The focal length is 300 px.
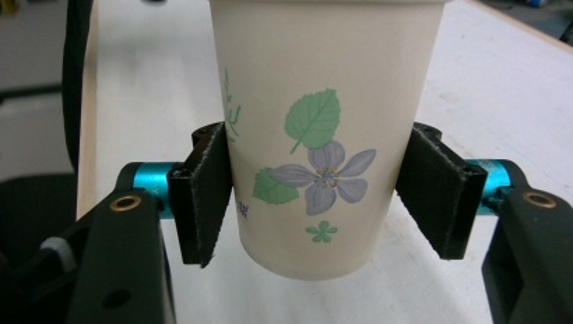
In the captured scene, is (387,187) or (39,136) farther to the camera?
(39,136)

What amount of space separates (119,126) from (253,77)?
20.8 centimetres

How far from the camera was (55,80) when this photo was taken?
4.207 feet

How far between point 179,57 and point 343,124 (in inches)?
11.20

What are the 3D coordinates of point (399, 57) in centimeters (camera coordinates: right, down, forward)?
(2.6, -2.4, 6.8)

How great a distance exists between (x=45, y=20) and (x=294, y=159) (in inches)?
86.18

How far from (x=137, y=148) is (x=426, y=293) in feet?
0.692

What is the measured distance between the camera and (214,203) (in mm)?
88

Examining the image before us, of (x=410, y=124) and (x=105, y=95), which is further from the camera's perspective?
(x=105, y=95)

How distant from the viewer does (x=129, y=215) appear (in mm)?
65

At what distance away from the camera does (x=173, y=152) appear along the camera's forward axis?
0.730ft

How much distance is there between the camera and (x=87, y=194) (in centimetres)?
19.6

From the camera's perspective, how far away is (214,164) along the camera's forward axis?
8.9 cm

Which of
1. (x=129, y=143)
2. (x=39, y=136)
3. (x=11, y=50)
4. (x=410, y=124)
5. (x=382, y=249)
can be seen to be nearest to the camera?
(x=410, y=124)

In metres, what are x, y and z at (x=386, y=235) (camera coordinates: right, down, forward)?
(0.061, 0.044, 0.183)

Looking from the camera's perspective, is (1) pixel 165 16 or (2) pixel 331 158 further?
(1) pixel 165 16

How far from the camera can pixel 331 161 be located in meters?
0.079

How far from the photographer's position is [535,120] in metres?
0.263

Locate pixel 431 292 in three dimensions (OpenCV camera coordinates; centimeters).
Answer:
(7.7, 7.0, 16.1)

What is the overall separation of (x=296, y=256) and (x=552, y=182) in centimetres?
22.5

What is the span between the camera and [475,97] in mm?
283

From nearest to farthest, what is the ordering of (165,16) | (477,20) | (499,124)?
1. (499,124)
2. (165,16)
3. (477,20)

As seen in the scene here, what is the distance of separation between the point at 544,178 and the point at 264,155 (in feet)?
0.778
